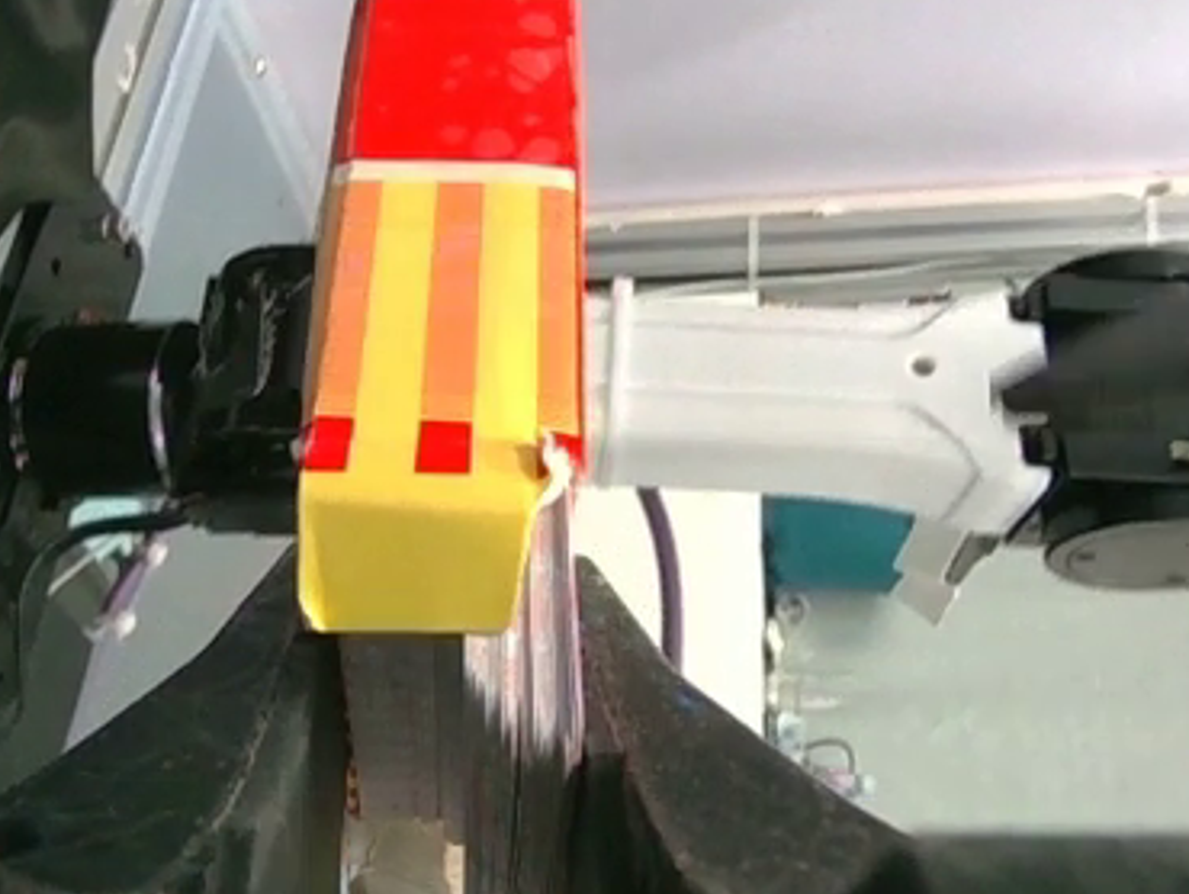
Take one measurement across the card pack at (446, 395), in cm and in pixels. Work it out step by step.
True size ≈ 2.0 cm
Opposite edges: (311, 394), (584, 398)
Apparent size = sqrt((584 - 311)^2 + (398 - 394)^2) = 273 px
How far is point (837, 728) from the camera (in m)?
2.678
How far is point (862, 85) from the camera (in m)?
0.717
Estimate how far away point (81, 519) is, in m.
0.515
